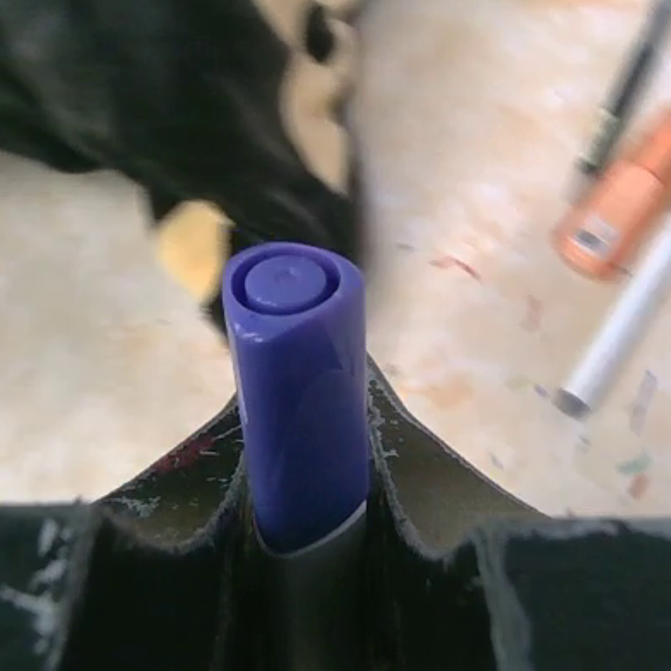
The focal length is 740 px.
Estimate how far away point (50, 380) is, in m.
0.383
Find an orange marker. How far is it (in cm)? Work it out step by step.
Location: (598, 235)
Edges: (609, 166), (661, 213)
Apparent span = √((661 - 609)² + (213 - 166)²) = 70 px
Real span ≈ 2.9 cm
Depth = focal length · real span / apparent span = 740 · 2.9 / 70 = 30.7 cm
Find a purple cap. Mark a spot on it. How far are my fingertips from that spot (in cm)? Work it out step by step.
Where the fingertips would meet: at (319, 367), depth ≈ 14.9 cm
Purple cap: at (291, 285), depth ≈ 7.6 cm
Ahead = object depth - fingertip depth = 7.6 - 14.9 = -7.3 cm
Right of the fingertips ≈ -0.1 cm
Down from the fingertips ≈ -1.8 cm
Total distance = √(ahead² + right² + down²) = √((-7.3)² + (-0.1)² + (-1.8)²) = 7.5 cm
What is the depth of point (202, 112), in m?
0.280
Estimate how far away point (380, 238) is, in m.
0.350
